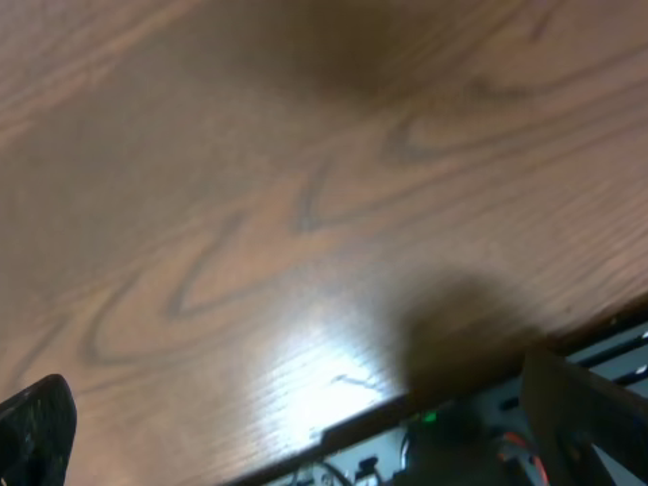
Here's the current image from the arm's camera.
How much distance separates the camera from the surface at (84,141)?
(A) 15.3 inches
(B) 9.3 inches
A
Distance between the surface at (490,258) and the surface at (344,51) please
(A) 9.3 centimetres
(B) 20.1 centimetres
B
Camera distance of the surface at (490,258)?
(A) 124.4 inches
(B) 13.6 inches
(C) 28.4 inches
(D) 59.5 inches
B
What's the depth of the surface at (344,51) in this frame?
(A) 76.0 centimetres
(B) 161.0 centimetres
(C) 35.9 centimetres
C
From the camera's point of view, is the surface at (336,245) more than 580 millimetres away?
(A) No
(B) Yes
A
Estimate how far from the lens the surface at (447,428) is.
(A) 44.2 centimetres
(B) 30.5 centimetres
B
